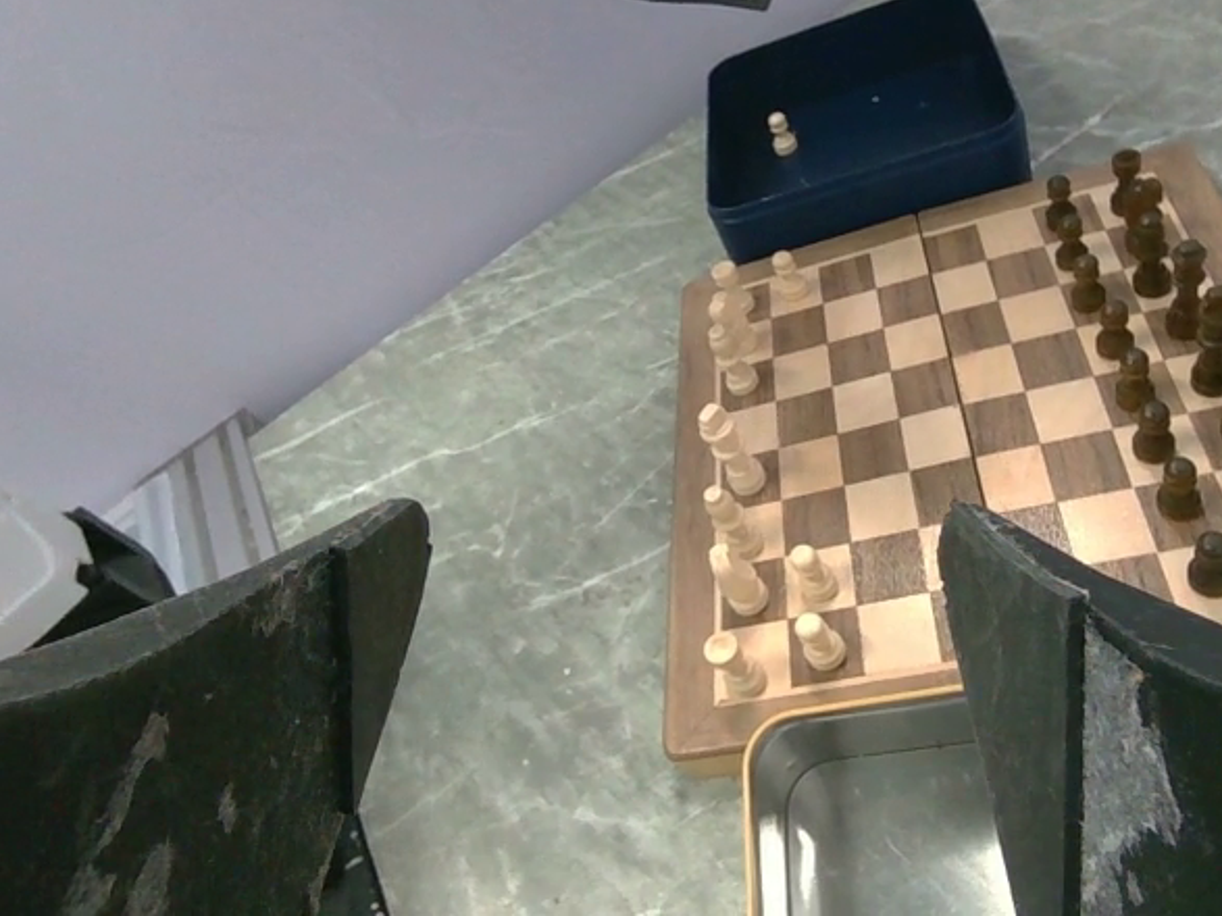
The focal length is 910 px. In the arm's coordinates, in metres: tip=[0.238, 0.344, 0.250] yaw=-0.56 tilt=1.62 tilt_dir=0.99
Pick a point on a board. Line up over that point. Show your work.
Board: at (929, 400)
Where the gripper would land: (935, 906)
Gap right in the picture: about 0.035 m
Gap up in the picture: about 0.205 m
Picture right, in the arm's axes = (cos(yaw), sin(yaw)) = (cos(-0.56), sin(-0.56)) = (0.847, -0.531)
Picture up, in the arm's axes = (-sin(yaw), cos(yaw)) = (0.531, 0.847)
Move = gap right * picture right + gap up * picture up = 0.035 * (0.847, -0.531) + 0.205 * (0.531, 0.847) = (0.138, 0.155) m
Target = tip + move = (0.238, 0.344) + (0.138, 0.155) = (0.376, 0.499) m
Length of the move = sqrt(0.138^2 + 0.155^2) = 0.208 m
Already lined up (within 0.02 m)? 0.208 >= 0.02, so no
